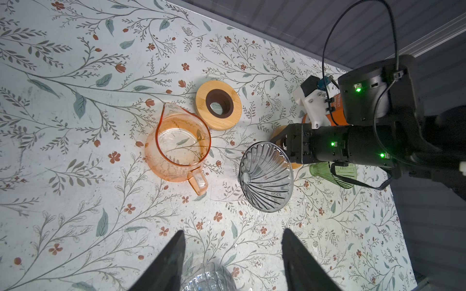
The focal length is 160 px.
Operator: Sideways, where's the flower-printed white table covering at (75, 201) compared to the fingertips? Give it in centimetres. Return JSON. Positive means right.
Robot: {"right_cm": -21.8}
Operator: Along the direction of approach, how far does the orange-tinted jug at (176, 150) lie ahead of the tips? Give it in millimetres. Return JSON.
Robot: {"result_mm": 205}
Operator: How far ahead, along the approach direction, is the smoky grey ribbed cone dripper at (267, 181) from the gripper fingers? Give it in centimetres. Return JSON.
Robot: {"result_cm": 18.6}
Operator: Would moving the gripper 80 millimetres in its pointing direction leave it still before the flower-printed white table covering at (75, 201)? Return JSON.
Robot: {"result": true}
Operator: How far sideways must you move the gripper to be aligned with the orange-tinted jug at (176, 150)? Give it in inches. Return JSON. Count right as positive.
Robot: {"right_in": -4.0}
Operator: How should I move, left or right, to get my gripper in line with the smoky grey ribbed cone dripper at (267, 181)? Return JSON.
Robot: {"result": "right"}
